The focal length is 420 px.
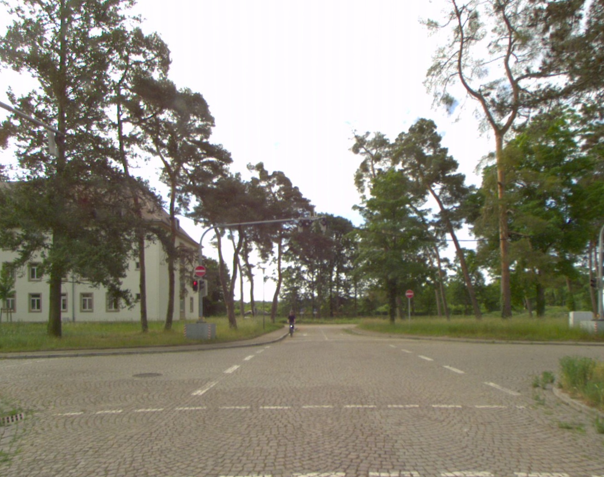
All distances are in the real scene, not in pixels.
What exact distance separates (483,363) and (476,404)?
21.7ft

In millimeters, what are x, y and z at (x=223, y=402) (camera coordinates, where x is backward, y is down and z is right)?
(-7617, 3151, -1502)

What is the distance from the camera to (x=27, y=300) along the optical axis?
46.6m

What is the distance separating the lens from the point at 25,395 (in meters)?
8.84

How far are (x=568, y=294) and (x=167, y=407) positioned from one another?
7494 cm

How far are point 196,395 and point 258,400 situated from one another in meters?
1.50

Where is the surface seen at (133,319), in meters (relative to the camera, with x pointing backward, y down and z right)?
(-45.76, 9.08, -18.68)

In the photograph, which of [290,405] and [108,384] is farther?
[108,384]

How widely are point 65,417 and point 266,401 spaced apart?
3.57 meters

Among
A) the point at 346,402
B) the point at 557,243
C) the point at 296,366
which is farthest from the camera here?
the point at 557,243

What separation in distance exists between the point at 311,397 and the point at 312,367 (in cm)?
442

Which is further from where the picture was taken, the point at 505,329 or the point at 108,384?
the point at 505,329

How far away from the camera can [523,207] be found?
32.9 m

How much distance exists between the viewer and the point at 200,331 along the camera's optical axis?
2208cm

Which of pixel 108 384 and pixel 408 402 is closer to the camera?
pixel 408 402

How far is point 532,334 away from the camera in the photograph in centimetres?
2355

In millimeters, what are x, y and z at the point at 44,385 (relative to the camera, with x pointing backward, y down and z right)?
(-10076, 3704, -6499)

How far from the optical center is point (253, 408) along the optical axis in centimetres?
699

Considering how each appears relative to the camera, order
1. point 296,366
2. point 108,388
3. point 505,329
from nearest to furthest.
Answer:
point 108,388, point 296,366, point 505,329

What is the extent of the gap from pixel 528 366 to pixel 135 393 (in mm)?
11480

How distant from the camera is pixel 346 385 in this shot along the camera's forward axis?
9.09 meters

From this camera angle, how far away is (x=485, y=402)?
24.0ft

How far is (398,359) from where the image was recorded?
14584mm
